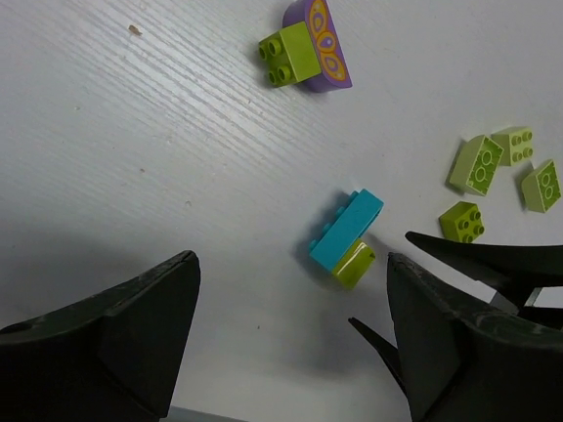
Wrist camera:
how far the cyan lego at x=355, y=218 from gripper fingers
13.3 cm.

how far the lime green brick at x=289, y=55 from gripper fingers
14.0 cm.

